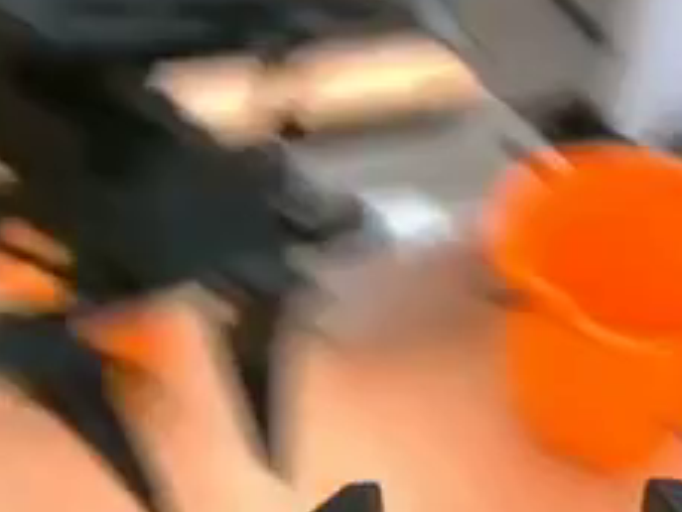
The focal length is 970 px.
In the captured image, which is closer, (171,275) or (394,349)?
(171,275)

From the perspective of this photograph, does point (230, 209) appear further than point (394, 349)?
No

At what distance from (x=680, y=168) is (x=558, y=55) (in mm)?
2169

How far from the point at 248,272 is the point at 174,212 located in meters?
0.042

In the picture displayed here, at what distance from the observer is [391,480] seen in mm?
552

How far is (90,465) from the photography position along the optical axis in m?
0.556

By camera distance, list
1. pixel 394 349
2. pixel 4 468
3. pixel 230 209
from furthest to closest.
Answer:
pixel 394 349
pixel 4 468
pixel 230 209

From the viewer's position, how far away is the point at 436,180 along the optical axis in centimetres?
73.1

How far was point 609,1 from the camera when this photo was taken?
2878 mm

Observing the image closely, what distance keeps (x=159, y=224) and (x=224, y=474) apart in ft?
0.928

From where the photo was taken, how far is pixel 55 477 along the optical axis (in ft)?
1.799

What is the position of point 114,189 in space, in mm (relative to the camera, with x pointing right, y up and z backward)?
(-71, 20, -316)

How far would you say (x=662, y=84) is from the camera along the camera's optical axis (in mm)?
2195

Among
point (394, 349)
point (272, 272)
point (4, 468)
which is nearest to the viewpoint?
point (272, 272)

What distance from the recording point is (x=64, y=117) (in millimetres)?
318

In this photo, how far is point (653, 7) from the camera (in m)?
2.118

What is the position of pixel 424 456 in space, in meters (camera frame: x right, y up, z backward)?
(0.050, -0.121, -0.566)

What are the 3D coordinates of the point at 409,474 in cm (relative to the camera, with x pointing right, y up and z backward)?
(4.1, -12.9, -55.4)

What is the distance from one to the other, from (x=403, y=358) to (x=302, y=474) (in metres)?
0.113

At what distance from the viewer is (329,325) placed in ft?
2.029

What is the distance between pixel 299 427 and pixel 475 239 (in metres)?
0.159

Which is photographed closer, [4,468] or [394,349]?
[4,468]

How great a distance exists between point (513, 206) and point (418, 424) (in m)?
0.147
